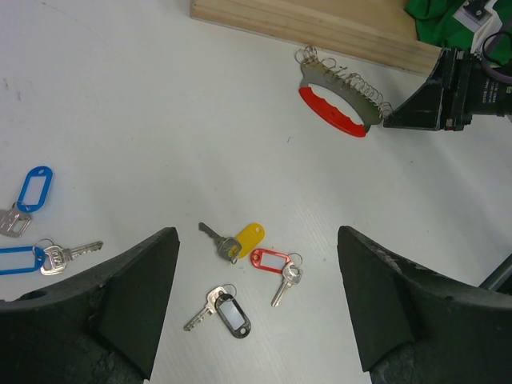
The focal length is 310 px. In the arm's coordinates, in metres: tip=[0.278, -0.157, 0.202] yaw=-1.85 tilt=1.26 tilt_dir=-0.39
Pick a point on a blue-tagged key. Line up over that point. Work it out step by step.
Blue-tagged key: at (22, 259)
Spot straight below the gripper: (194, 273)
Gap right in the image: about -0.148 m
Gap up in the image: about 0.005 m
Image right, in the arm's axes = (cos(yaw), sin(yaw)) = (cos(-1.85), sin(-1.85)) = (-0.276, -0.961)
Image up, in the arm's axes = (-sin(yaw), cos(yaw)) = (0.961, -0.276)
Move = gap right * image right + gap up * image up = -0.148 * (-0.276, -0.961) + 0.005 * (0.961, -0.276) = (0.046, 0.141) m
Target = tip + move = (0.278, -0.157) + (0.046, 0.141) = (0.324, -0.016) m
Length of the move = sqrt(0.046^2 + 0.141^2) = 0.148 m
Lined up before the move (within 0.02 m)? 0.148 >= 0.02, so no
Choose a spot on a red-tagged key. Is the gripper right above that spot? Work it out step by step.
Red-tagged key: at (269, 260)
Spot straight below the gripper: (194, 273)
Gap right in the image: about 0.080 m
Gap up in the image: about 0.017 m
Image right, in the arm's axes = (cos(yaw), sin(yaw)) = (cos(-1.85), sin(-1.85)) = (-0.276, -0.961)
Image up, in the arm's axes = (-sin(yaw), cos(yaw)) = (0.961, -0.276)
Move = gap right * image right + gap up * image up = 0.080 * (-0.276, -0.961) + 0.017 * (0.961, -0.276) = (-0.006, -0.082) m
Target = tip + move = (0.278, -0.157) + (-0.006, -0.082) = (0.272, -0.239) m
Length of the move = sqrt((-0.006)^2 + (-0.082)^2) = 0.082 m
Lined up (within 0.02 m)? 0.082 >= 0.02, so no
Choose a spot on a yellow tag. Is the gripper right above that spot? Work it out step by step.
Yellow tag: at (251, 236)
Spot straight below the gripper: (194, 273)
Gap right in the image: about 0.060 m
Gap up in the image: about 0.042 m
Image right, in the arm's axes = (cos(yaw), sin(yaw)) = (cos(-1.85), sin(-1.85)) = (-0.276, -0.961)
Image up, in the arm's axes = (-sin(yaw), cos(yaw)) = (0.961, -0.276)
Move = gap right * image right + gap up * image up = 0.060 * (-0.276, -0.961) + 0.042 * (0.961, -0.276) = (0.024, -0.069) m
Target = tip + move = (0.278, -0.157) + (0.024, -0.069) = (0.302, -0.226) m
Length of the move = sqrt(0.024^2 + (-0.069)^2) = 0.073 m
Lined up (within 0.02 m)? 0.073 >= 0.02, so no
